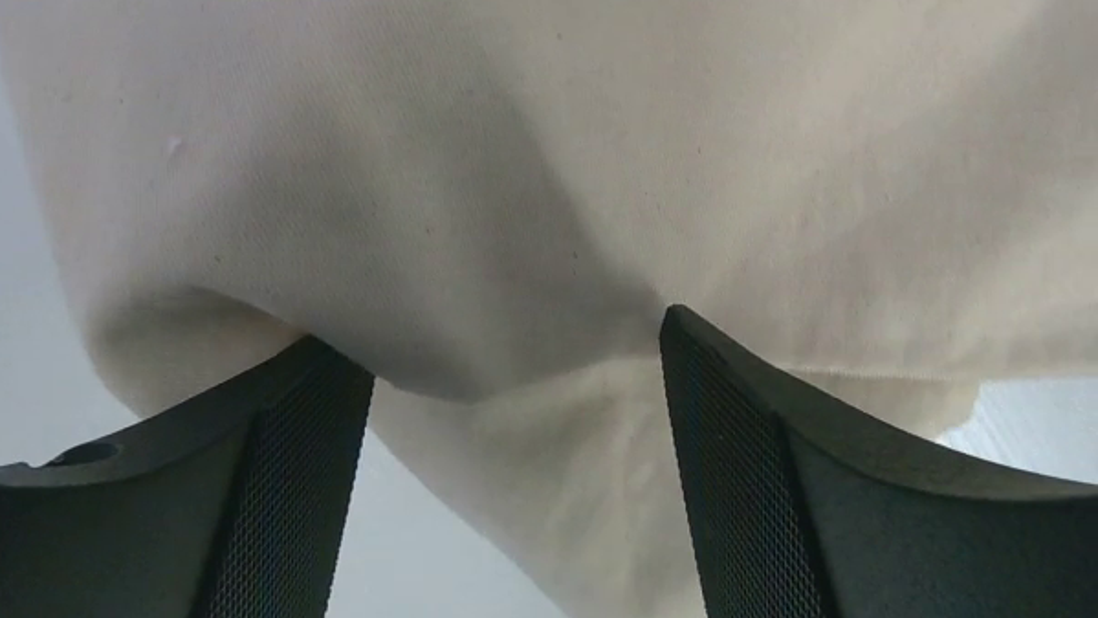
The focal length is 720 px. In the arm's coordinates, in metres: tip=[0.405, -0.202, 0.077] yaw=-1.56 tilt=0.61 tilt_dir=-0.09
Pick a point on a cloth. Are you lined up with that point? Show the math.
Cloth: pixel (435, 76)
Spot straight below the gripper: (515, 308)
Offset right in the image ≈ -0.015 m
Offset up in the image ≈ 0.051 m
Image right, in the arm's axes = (cos(yaw), sin(yaw)) = (cos(-1.56), sin(-1.56)) = (0.011, -1.000)
Image up, in the arm's axes = (-sin(yaw), cos(yaw)) = (1.000, 0.011)
Move = offset right × image right + offset up × image up = -0.015 × (0.011, -1.000) + 0.051 × (1.000, 0.011) = (0.051, 0.016) m
Goal = tip + move = (0.405, -0.202) + (0.051, 0.016) = (0.456, -0.186) m
Length of the move = √(0.051² + 0.016²) = 0.053 m
Lined up (within 0.02 m)? 0.053 ≥ 0.02, so no
